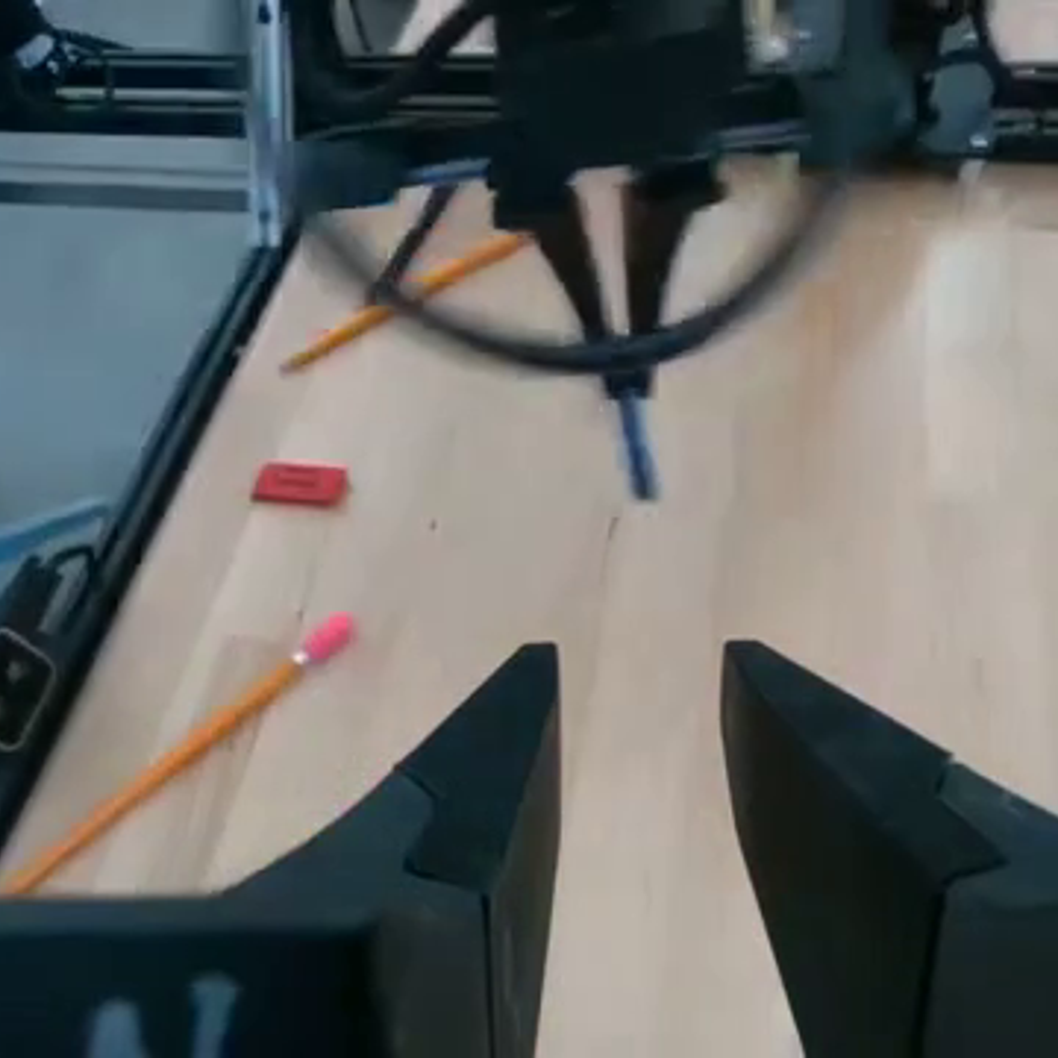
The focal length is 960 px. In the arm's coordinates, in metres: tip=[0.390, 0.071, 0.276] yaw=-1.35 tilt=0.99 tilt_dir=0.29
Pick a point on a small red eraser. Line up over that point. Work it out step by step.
Small red eraser: at (292, 483)
Spot straight below the gripper: (685, 1045)
Offset right in the picture ~ -0.182 m
Offset up in the picture ~ 0.258 m
Picture right, in the arm's axes = (cos(yaw), sin(yaw)) = (cos(-1.35), sin(-1.35)) = (0.219, -0.976)
Picture up, in the arm's axes = (-sin(yaw), cos(yaw)) = (0.976, 0.219)
Move = offset right * picture right + offset up * picture up = -0.182 * (0.219, -0.976) + 0.258 * (0.976, 0.219) = (0.212, 0.234) m
New position = tip + move = (0.390, 0.071) + (0.212, 0.234) = (0.602, 0.305) m
Distance to move = sqrt(0.212**2 + 0.234**2) = 0.316 m
Lined up before moving (within 0.02 m)? 0.316 >= 0.02, so no
